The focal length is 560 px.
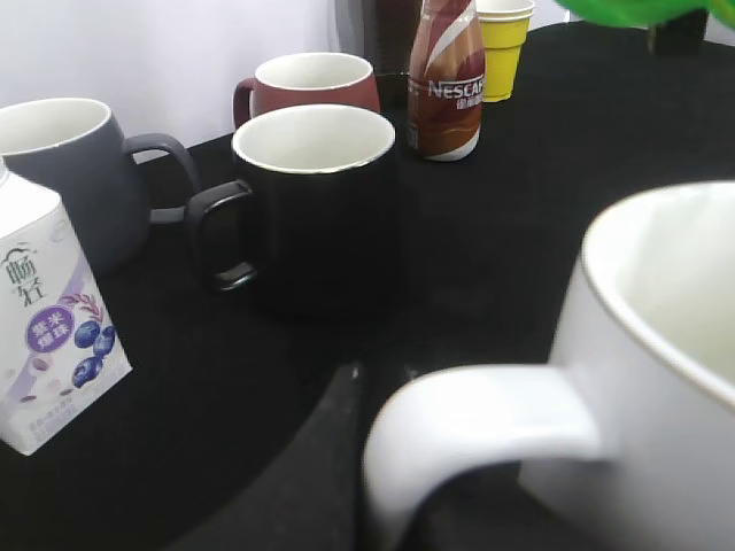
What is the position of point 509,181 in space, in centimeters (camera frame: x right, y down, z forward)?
(9.9, -5.2, 39.5)

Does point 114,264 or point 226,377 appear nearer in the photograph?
point 226,377

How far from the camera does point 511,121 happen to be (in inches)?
19.03

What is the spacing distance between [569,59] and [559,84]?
8.7 centimetres

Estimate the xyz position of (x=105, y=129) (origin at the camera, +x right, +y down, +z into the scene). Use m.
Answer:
(-0.135, -0.066, 0.294)

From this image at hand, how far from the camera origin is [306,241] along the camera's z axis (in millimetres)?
255

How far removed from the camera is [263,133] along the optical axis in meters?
0.287

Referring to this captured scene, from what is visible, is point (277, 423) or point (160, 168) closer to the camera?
point (277, 423)

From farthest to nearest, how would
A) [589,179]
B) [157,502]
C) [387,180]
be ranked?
1. [589,179]
2. [387,180]
3. [157,502]

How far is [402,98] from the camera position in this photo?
50.6cm

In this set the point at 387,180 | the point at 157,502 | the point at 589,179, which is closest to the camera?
the point at 157,502

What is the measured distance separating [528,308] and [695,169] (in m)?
0.209

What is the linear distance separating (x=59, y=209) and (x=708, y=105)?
0.516m

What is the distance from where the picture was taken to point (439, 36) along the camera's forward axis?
0.386m

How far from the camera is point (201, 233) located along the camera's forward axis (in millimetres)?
246

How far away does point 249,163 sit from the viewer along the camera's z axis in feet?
0.810

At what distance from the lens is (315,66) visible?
387mm

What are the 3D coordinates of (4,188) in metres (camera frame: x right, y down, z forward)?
(-0.127, -0.024, 0.199)

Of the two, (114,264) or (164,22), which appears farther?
(164,22)

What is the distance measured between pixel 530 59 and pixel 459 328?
447 millimetres

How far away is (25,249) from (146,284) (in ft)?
0.367

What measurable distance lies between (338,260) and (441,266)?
0.254ft

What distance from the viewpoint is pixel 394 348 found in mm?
264
